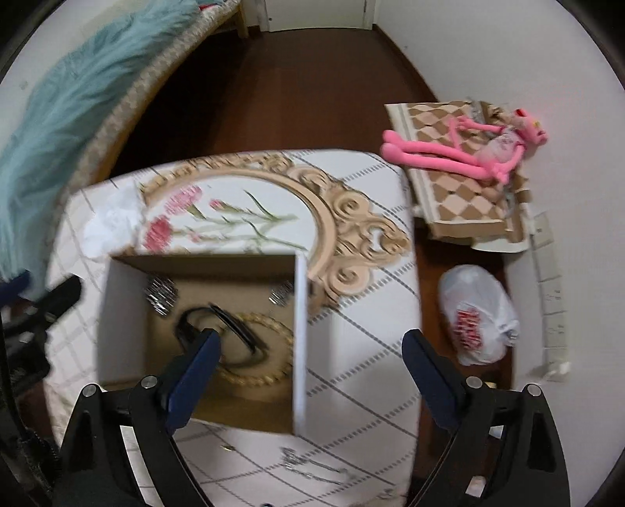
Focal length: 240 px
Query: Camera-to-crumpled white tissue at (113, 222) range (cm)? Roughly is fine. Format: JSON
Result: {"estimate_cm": 24}
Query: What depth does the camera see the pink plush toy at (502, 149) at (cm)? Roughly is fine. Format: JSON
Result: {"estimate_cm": 41}
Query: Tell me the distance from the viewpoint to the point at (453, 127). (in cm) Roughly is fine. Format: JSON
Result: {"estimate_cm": 54}
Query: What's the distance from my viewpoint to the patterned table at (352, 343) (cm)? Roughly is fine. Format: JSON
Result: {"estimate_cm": 20}
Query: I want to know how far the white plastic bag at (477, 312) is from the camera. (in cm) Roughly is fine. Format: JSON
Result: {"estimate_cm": 48}
